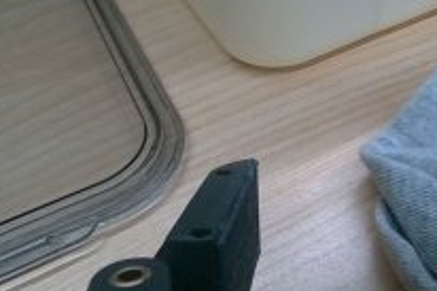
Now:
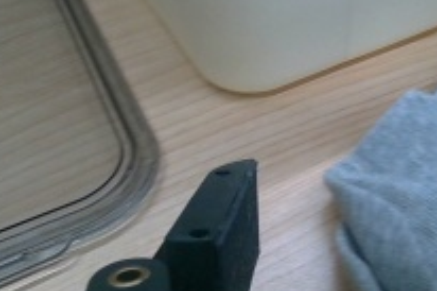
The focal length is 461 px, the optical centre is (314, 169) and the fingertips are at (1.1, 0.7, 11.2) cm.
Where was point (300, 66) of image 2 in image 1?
[327, 40]
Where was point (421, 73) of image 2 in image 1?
out of view
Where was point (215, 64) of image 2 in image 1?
[239, 41]
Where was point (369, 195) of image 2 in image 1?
[410, 170]
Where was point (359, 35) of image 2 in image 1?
[389, 7]
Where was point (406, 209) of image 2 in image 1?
out of view
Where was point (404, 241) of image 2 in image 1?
out of view
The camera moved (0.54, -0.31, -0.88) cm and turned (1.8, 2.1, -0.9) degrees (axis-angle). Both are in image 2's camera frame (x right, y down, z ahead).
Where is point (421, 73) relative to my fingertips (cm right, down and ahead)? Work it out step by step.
In image 1: out of view, so can't triangulate
Depth by eye: about 20.3 cm
Right of the camera = (x - centre x) * depth / focal length = (421 - 314) * 20.3 / 461 = 4.7 cm
Down from the camera = (y - centre y) * depth / focal length = (73 - 169) * 20.3 / 461 = -4.2 cm
Offset = (right, down, depth) - fingertips = (4.7, -4.2, 20.3) - (1.1, 0.7, 11.2) = (3.6, -4.9, 9.1) cm
Between the fingers? no
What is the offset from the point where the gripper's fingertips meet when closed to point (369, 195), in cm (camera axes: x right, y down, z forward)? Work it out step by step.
In image 1: (410, 170)
Lens distortion: small
Corrected for the turn = (410, 170) rotated by (-1.8, -2.1, 0.9) degrees = (392, 186)
Disparity in x = 392 - 369 = 23 px
Pixels from centre = 392 - 314 = 78 px
Depth = (focal length * move right - pixels from centre * move ahead) / disparity = (461 * 0.54 - 78 * (-0.88)) / 23 = (248.94 - (-68.64)) / 23 = 317.58 / 23 = 13.8 cm
Right of the camera = (x - centre x) * depth / focal length = (369 - 314) * 13.8 / 461 = 1.6 cm
Down from the camera = (y - centre y) * depth / focal length = (195 - 169) * 13.8 / 461 = 0.8 cm
Offset = (right, down, depth) - fingertips = (1.6, 0.8, 13.8) - (1.1, 0.7, 11.2) = (0.5, 0.1, 2.6) cm
Between the fingers? no
